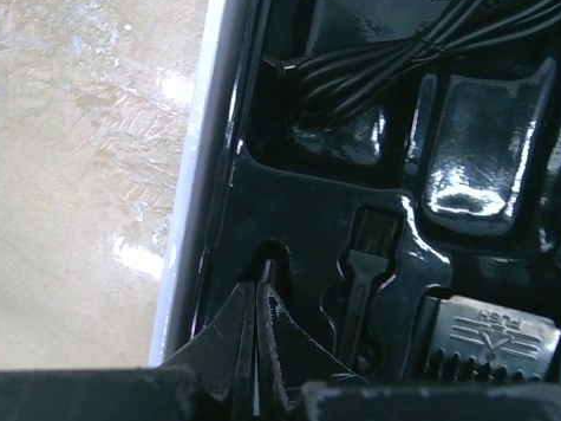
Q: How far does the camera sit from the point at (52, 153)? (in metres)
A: Around 0.222 m.
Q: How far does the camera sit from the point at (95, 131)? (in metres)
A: Around 0.217 m.
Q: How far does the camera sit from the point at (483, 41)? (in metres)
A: Around 0.154 m.
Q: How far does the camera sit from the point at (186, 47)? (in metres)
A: Around 0.207 m.
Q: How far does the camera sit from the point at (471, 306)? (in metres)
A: Around 0.148 m.
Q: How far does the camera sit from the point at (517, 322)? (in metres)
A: Around 0.146 m.
